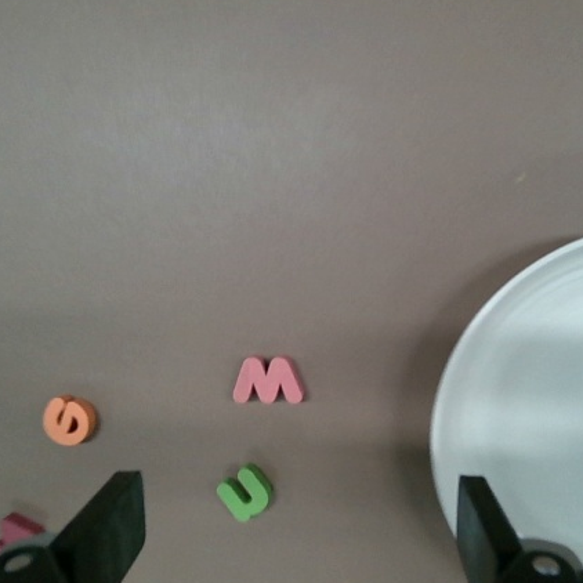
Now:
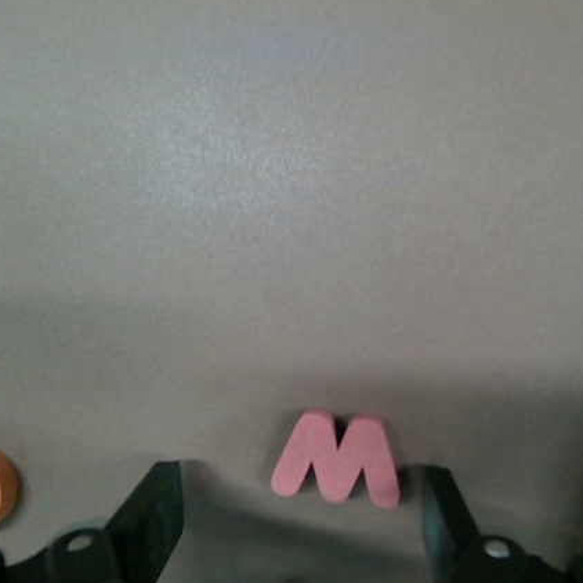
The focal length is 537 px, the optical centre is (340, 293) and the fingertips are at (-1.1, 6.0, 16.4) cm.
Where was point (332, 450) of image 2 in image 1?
[263, 376]
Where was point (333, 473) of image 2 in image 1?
[265, 388]
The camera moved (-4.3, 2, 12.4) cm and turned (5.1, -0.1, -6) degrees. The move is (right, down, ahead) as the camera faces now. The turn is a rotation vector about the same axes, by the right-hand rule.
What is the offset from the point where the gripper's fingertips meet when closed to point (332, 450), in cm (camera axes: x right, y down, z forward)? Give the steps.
Same point in image 1: (263, 376)
Lens distortion: small
Corrected for the turn = (263, 376) rotated by (-5.1, 0.1, 6) degrees = (252, 417)
Shift in x = 252 − 332 = -80 px
Pixels from centre = 252 − 340 = -88 px
Depth = (focal length × move right − pixels from centre × move ahead) / shift = (537 × (-4.3) − (-88) × 12.4) / (-80) = (-2309.1 − (-1091.2)) / (-80) = -1217.9 / (-80) = 15.2 cm
Right of the camera = (x − centre x) × depth / focal length = (332 − 340) × 15.2 / 537 = -0.2 cm
Down from the camera = (y − centre y) × depth / focal length = (450 − 293) × 15.2 / 537 = 4.4 cm
From the fingertips = (right, down, depth) − fingertips = (-0.2, 4.4, 15.2) − (-1.1, 6.0, 16.4) = (0.9, -1.6, -1.2) cm
Is that point where the fingertips would close? maybe
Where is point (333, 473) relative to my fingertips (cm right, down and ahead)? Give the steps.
Same point in image 1: (265, 388)
Lens distortion: small
Corrected for the turn = (265, 388) rotated by (-5.1, 0.1, 6) degrees = (252, 430)
Shift in x = 252 − 333 = -81 px
Pixels from centre = 252 − 340 = -88 px
Depth = (focal length × move right − pixels from centre × move ahead) / shift = (537 × (-4.3) − (-88) × 12.4) / (-81) = (-2309.1 − (-1091.2)) / (-81) = -1217.9 / (-81) = 15.0 cm
Right of the camera = (x − centre x) × depth / focal length = (333 − 340) × 15.0 / 537 = -0.2 cm
Down from the camera = (y − centre y) × depth / focal length = (473 − 293) × 15.0 / 537 = 5.0 cm
From the fingertips = (right, down, depth) − fingertips = (-0.2, 5.0, 15.0) − (-1.1, 6.0, 16.4) = (0.9, -1.0, -1.4) cm
Is that point where the fingertips would close? maybe
